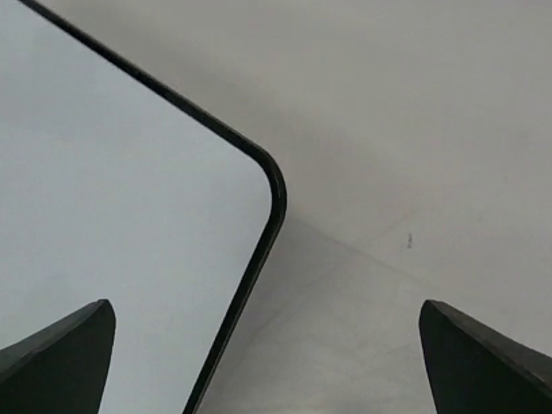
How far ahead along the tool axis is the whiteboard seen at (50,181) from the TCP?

17 cm

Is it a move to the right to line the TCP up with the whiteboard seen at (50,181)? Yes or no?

no

